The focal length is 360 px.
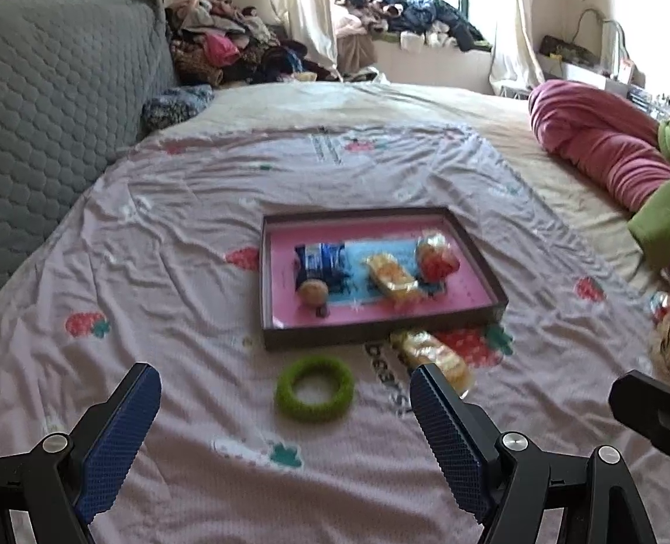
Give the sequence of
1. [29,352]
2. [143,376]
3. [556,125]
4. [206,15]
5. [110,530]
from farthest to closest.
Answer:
1. [206,15]
2. [556,125]
3. [29,352]
4. [110,530]
5. [143,376]

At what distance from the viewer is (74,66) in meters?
0.67

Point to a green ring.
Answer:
(314,388)

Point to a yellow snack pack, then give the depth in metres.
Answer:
(391, 276), 0.451 metres

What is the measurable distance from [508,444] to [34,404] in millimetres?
438

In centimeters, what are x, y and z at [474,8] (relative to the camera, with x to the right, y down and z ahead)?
(144.4, -250.5, 261.7)

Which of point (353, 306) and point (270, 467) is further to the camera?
point (353, 306)

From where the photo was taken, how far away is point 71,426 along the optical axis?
279 mm

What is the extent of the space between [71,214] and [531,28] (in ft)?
10.53

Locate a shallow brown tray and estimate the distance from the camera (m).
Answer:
(324, 336), 0.394 m

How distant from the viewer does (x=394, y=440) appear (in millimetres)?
305

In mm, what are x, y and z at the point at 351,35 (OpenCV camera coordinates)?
(180, -1751, 2274)

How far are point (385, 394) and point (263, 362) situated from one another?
0.14 metres

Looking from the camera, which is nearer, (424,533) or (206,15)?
(424,533)

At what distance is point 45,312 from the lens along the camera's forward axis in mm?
379

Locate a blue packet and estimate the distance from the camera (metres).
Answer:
[322, 263], 0.471 metres

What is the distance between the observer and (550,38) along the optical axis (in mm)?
2277

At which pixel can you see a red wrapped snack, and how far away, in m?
(438, 262), 0.449 m

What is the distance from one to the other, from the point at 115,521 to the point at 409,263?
1.557 ft

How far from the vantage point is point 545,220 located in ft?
2.03

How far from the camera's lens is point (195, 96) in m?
1.24

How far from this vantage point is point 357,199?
62.8cm
